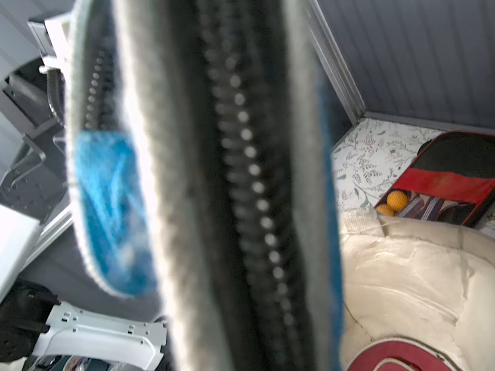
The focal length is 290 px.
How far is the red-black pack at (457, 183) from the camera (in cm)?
59.0
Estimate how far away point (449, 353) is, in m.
0.368
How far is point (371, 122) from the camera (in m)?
0.886
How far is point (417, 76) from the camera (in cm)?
69.2
